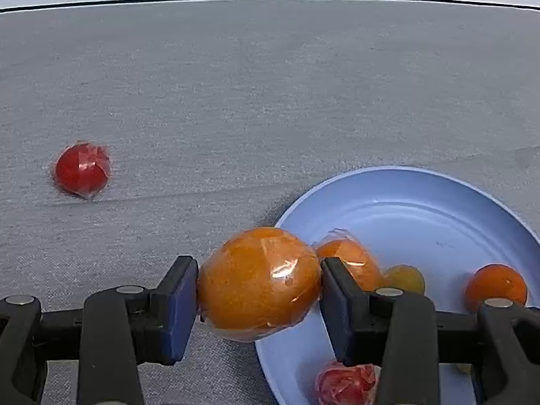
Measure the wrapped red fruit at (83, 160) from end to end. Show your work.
True span ≈ 3.2 cm
Edge pixels: (76, 195), (88, 142)
Span in pixels = √((88 − 76)² + (195 − 142)²) = 54 px
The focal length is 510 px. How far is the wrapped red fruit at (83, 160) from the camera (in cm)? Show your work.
Depth = focal length × true span / span in pixels = 510 × 3.2 / 54 = 30.2 cm
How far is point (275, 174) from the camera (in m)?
0.330
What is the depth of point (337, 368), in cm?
22.1
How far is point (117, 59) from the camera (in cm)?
37.7
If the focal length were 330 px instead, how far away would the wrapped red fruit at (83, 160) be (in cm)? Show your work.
Depth = focal length × true span / span in pixels = 330 × 3.2 / 54 = 19.6 cm
